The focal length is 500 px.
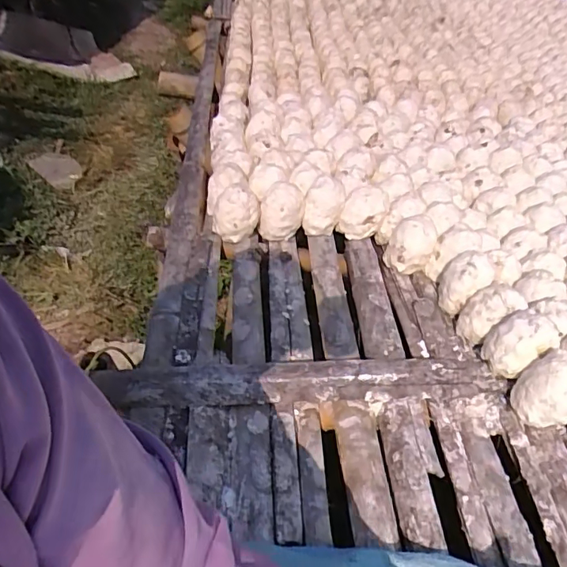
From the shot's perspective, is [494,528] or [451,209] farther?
[451,209]

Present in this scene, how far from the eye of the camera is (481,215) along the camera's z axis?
1.001m

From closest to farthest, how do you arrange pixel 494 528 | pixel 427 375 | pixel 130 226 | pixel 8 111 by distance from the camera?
pixel 494 528 < pixel 427 375 < pixel 130 226 < pixel 8 111

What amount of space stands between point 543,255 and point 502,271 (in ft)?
0.324

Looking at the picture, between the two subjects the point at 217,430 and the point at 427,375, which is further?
the point at 427,375

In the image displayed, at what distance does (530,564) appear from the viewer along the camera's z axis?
556mm

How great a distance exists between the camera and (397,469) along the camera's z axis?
61.8cm

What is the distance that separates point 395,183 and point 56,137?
170.7cm

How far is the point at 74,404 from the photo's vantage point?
9.18 inches

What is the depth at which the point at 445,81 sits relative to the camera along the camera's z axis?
1.479 meters

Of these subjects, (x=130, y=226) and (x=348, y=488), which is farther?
(x=130, y=226)

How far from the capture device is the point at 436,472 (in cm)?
62.2

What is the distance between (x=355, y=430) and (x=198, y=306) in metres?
0.290

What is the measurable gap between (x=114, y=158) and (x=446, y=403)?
182.1cm

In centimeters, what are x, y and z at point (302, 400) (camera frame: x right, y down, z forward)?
(2.5, 15.5, 66.2)

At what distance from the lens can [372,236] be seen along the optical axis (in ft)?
3.134

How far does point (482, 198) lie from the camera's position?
41.44 inches

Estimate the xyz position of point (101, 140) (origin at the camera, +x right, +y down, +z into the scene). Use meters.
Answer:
(-0.789, -0.621, 2.164)

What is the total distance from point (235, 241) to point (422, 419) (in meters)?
0.444

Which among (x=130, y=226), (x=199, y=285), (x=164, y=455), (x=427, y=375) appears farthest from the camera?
(x=130, y=226)

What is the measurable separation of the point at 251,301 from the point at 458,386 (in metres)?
0.335

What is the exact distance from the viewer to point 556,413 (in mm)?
652

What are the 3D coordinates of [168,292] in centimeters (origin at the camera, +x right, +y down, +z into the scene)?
(-17.7, 1.4, 76.7)
